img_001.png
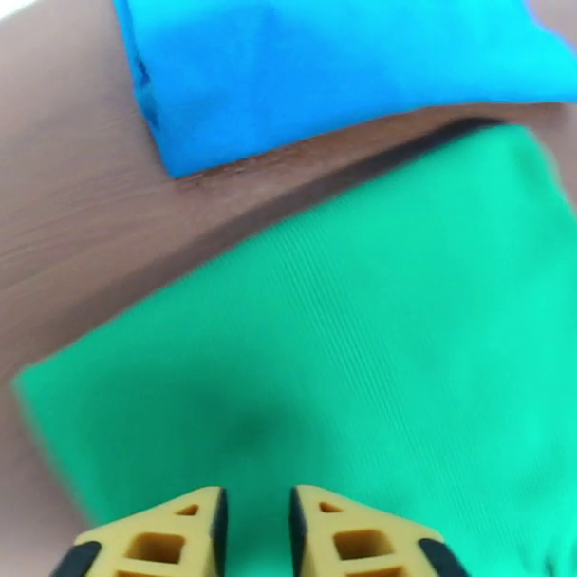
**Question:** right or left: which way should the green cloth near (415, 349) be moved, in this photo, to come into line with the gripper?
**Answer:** left

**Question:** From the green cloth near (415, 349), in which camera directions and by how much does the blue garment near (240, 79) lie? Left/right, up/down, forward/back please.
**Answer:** left: 5.4 cm, up: 8.1 cm and back: 1.3 cm

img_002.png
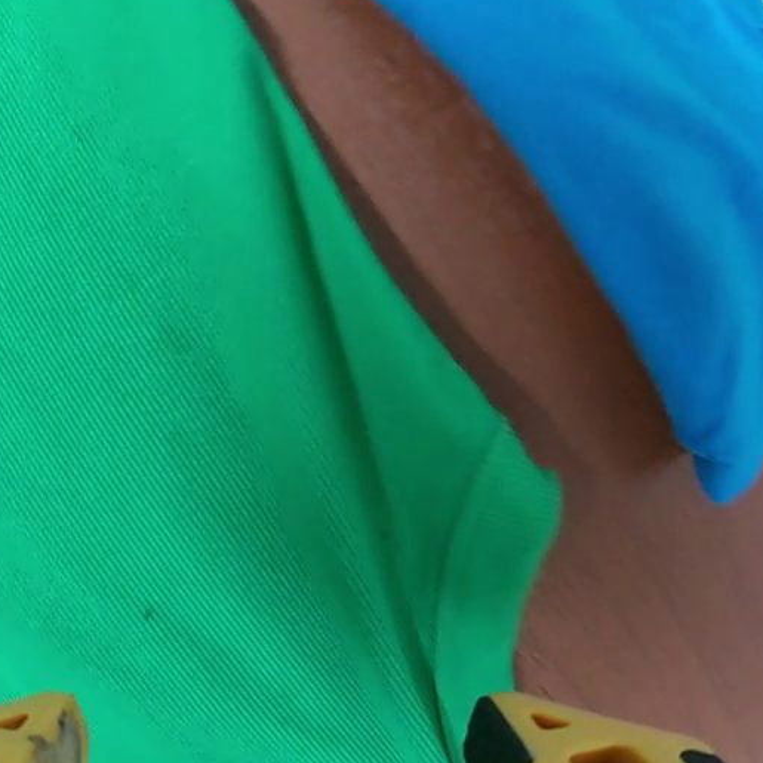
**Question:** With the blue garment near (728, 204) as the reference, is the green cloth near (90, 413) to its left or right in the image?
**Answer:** left

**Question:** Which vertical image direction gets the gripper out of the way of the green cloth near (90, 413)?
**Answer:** down

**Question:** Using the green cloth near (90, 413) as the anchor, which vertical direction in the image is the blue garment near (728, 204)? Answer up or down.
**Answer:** up

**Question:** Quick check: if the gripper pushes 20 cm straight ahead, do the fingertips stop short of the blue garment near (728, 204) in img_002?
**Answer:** no

